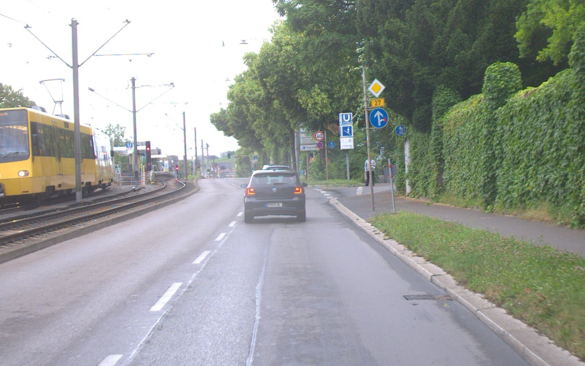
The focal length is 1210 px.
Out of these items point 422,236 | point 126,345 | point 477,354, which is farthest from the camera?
point 422,236

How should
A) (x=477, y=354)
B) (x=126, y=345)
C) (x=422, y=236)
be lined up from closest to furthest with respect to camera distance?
(x=477, y=354) < (x=126, y=345) < (x=422, y=236)

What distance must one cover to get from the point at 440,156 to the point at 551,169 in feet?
50.5

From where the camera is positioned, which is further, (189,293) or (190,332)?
(189,293)

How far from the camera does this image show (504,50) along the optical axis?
3886 cm

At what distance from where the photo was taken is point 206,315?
41.2ft

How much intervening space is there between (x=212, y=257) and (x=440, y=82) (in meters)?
18.8

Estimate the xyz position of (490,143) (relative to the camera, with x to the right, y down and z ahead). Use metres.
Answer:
(5.22, -1.02, 31.71)

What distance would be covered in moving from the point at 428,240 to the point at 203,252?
4.14m

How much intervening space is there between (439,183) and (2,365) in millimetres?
31139

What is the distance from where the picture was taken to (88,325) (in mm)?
12083

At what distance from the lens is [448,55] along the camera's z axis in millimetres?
38226

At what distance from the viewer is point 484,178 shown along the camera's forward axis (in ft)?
106

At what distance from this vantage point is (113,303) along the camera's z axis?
1387 cm

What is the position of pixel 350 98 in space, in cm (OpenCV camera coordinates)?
(363, -526, 7580)

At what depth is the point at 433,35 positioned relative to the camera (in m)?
38.6

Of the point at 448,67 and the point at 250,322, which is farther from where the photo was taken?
the point at 448,67

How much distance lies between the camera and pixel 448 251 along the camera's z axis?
17.1m

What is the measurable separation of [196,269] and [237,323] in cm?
614

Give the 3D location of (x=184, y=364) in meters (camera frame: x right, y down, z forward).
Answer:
(-0.86, 1.42, 9.57)

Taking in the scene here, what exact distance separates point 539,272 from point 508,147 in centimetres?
1583

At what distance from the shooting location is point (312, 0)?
5086cm
